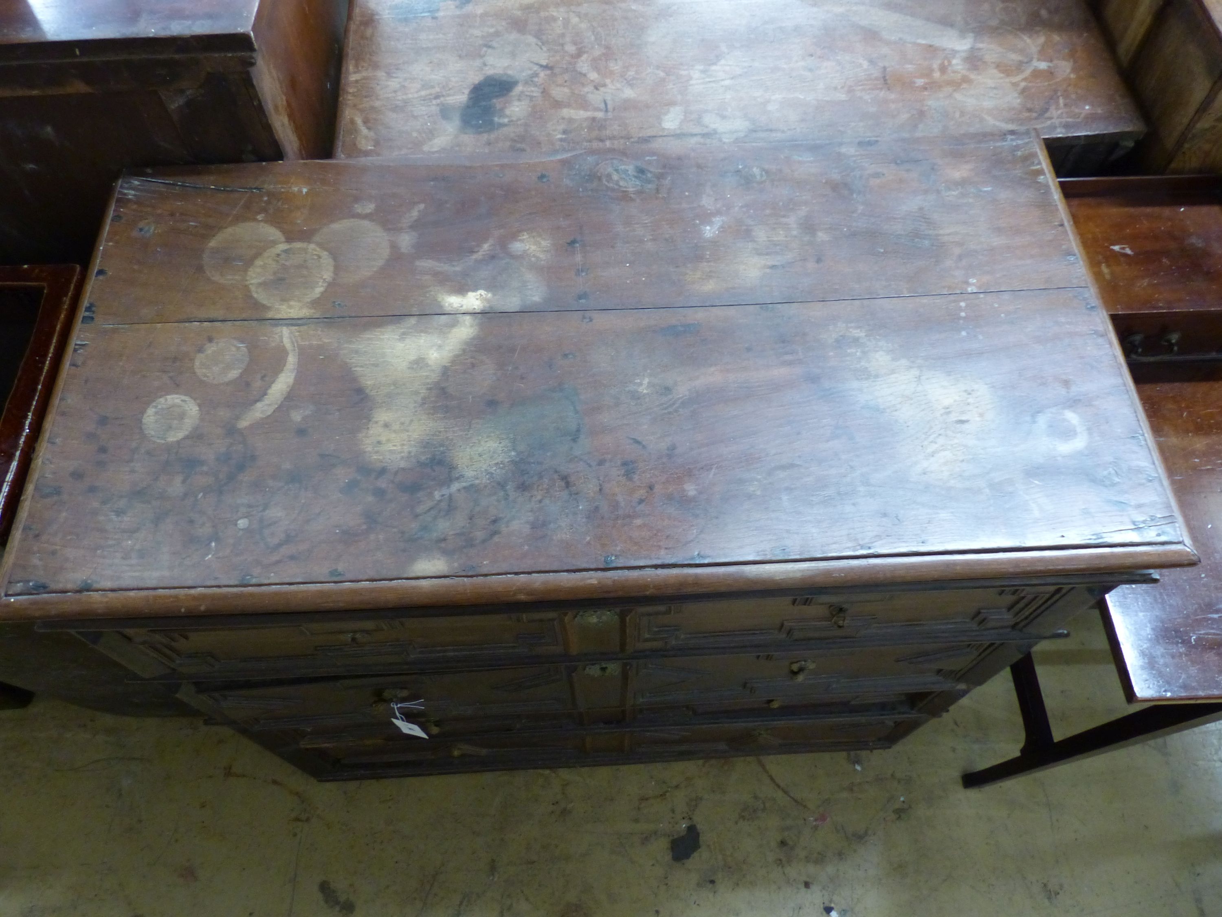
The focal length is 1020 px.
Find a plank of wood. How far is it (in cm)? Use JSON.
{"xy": [588, 229], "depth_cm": 96.7}
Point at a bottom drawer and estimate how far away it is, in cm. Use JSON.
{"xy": [584, 743], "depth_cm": 131.6}
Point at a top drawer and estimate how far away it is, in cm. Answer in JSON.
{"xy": [576, 631], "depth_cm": 94.0}
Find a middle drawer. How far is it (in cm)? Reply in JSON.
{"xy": [593, 692], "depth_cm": 111.4}
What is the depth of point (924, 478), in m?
0.853
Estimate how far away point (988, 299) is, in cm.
92.8
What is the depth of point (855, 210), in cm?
97.5
